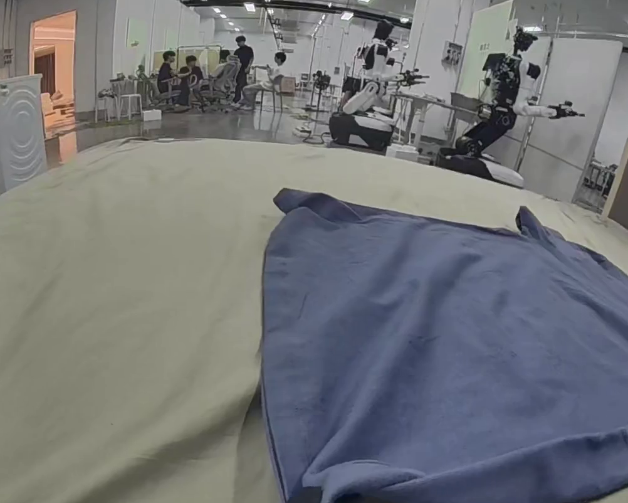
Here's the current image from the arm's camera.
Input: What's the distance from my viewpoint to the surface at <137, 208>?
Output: It's about 49.3 cm away.
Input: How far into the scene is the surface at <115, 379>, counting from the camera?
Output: Roughly 20.5 cm.
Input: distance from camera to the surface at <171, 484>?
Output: Approximately 14.7 cm.
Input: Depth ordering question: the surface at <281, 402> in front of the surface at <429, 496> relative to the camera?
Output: No
